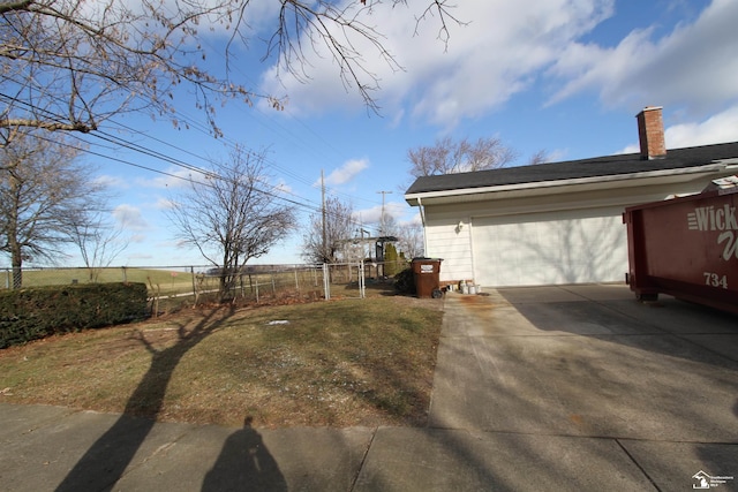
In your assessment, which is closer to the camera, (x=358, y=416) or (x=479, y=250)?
(x=358, y=416)

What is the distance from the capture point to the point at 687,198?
245 inches

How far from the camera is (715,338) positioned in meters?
5.19

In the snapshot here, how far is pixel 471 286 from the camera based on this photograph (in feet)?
36.6

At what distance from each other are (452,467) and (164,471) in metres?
2.17

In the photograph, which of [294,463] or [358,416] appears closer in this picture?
[294,463]

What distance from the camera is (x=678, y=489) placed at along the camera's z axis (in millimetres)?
2328

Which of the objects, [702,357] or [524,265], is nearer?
[702,357]

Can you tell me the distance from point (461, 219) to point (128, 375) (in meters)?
9.71

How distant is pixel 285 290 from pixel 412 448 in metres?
13.5

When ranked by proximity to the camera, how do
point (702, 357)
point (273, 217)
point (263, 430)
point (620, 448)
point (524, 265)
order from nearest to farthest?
point (620, 448) < point (263, 430) < point (702, 357) < point (524, 265) < point (273, 217)

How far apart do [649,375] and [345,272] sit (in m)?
22.7

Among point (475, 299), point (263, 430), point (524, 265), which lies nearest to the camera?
point (263, 430)

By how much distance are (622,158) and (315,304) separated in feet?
37.7

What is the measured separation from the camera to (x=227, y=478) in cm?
275

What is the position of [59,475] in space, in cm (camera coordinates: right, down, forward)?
(-241, 179, 298)

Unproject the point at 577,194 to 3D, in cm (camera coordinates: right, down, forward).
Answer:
(631, -157, 1161)

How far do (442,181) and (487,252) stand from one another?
291cm

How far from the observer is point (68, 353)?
291 inches

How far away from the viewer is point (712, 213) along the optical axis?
562 cm

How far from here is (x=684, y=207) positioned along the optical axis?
6.35m

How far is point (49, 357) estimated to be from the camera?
7.09 metres

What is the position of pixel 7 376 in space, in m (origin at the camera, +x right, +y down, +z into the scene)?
(-5.70, 2.05, 6.04)
